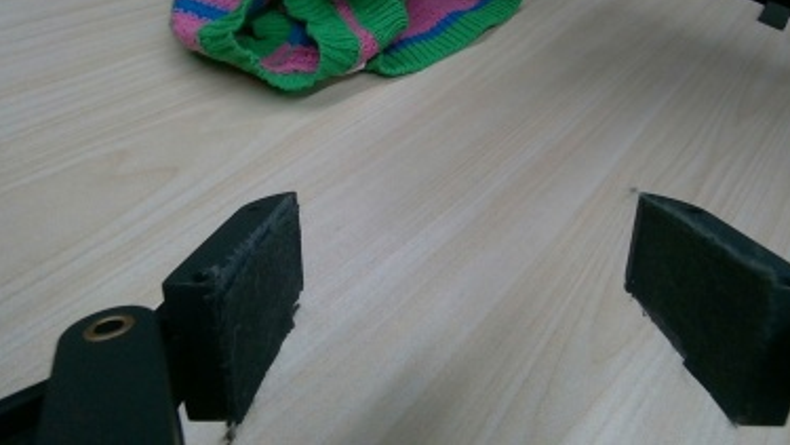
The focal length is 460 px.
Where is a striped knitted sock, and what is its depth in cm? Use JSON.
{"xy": [312, 9], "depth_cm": 24.0}
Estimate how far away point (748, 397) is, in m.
0.07
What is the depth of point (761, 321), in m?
0.07
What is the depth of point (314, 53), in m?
0.24
